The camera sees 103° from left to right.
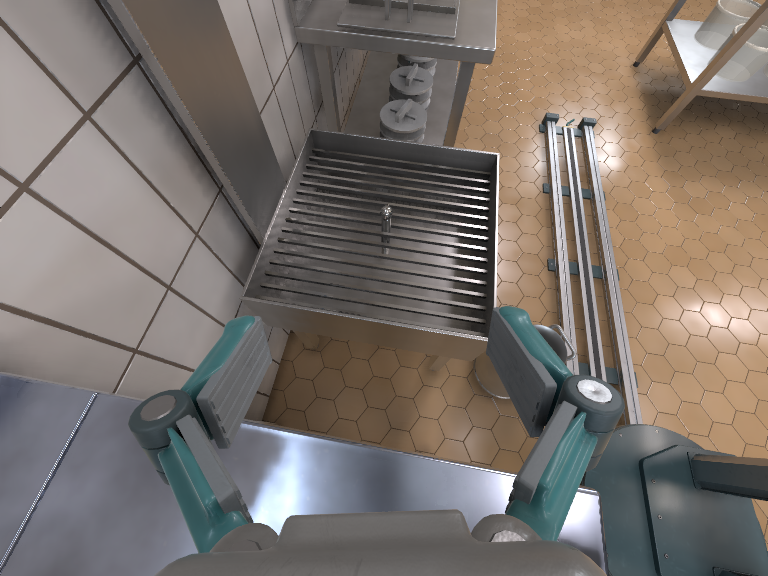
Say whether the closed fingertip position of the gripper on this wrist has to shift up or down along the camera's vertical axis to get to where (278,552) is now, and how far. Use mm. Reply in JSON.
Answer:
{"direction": "down", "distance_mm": 21}

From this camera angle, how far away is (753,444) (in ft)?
3.487

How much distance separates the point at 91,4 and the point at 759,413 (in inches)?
78.96

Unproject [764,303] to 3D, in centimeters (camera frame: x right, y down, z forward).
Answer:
(159.7, 6.5, 129.2)

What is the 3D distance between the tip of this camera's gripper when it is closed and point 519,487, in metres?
0.078

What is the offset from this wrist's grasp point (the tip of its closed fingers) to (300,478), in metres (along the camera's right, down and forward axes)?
(-0.067, 0.138, 0.120)

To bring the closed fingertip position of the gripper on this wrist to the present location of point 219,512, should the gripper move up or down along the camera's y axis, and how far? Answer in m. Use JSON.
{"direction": "down", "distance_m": 0.029}

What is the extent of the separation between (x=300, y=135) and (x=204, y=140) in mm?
576

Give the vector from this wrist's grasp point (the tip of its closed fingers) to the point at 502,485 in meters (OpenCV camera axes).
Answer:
(0.101, 0.144, 0.120)

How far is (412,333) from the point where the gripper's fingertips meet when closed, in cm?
55.7

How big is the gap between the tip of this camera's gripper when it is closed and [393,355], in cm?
106.9

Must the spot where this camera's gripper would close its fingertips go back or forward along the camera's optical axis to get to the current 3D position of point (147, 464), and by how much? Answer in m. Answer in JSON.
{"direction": "forward", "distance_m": 0.123}

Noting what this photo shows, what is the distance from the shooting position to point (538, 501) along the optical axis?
6.7 cm

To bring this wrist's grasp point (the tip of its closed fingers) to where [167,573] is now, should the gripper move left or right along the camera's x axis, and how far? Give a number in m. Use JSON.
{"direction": "left", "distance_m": 0.029}

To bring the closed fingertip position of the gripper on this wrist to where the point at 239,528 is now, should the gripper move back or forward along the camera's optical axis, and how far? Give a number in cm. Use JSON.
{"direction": "back", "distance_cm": 7.5}

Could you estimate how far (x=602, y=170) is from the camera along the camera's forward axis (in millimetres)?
1604

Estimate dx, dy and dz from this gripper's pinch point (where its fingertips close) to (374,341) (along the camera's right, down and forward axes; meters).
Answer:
(-0.022, 0.119, 0.662)

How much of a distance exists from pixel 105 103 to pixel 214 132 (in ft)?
0.467

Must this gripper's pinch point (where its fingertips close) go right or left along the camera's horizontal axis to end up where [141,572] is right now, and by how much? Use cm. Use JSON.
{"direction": "left", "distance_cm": 17.7}

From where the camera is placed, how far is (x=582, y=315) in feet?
4.079
